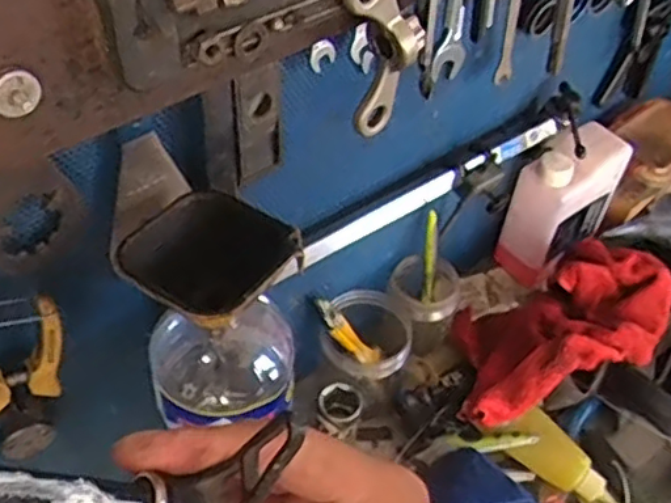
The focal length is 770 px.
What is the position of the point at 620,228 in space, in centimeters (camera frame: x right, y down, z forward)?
(37.0, -3.0, 98.6)

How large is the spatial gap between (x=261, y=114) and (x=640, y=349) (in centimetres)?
48.8

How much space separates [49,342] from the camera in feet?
1.70

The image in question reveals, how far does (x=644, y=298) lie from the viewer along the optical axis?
0.83 m

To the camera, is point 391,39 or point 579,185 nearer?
point 391,39

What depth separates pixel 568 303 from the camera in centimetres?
83.7

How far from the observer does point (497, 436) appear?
0.75 meters

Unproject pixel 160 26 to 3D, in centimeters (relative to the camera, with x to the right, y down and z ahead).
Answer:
(-4.2, -5.4, 18.7)

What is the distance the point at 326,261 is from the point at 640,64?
1.532 ft

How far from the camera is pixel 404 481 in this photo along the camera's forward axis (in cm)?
25.2

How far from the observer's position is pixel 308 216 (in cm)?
66.7

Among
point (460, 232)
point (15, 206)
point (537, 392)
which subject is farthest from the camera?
point (460, 232)

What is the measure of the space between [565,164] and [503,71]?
17.5 cm

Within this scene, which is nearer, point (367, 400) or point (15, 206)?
point (15, 206)

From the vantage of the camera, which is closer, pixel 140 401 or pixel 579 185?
pixel 140 401

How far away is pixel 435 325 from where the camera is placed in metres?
0.83

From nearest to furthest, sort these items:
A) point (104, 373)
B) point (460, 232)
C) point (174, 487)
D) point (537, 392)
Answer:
point (174, 487), point (104, 373), point (537, 392), point (460, 232)

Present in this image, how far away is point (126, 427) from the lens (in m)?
0.66

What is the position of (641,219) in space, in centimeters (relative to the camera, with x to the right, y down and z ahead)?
(40.3, -4.2, 100.1)

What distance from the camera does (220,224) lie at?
51.7 cm

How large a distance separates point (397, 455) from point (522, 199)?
326mm

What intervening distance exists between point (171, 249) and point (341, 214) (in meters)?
0.22

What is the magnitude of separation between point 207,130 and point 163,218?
0.216 ft
